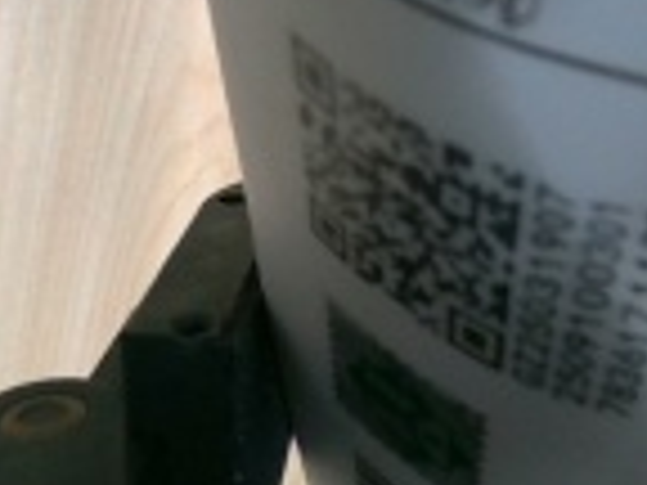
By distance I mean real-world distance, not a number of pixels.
the spot at pixel (285, 141)–the spot at pixel (271, 455) distance	3.4 centimetres
the spot at pixel (420, 392) to the spot at pixel (595, 388) straight line	1.4 centimetres
the spot at pixel (285, 141) depth estimate	6.4 centimetres
est. distance the spot at pixel (465, 469) to the spot at pixel (119, 401)	2.6 centimetres
range to the spot at pixel (271, 455)	8.7 centimetres
the spot at pixel (465, 469) range from camera	7.5 centimetres
depth reading for the spot at pixel (420, 392)	7.2 centimetres
camera depth of the spot at pixel (119, 401)	7.4 centimetres
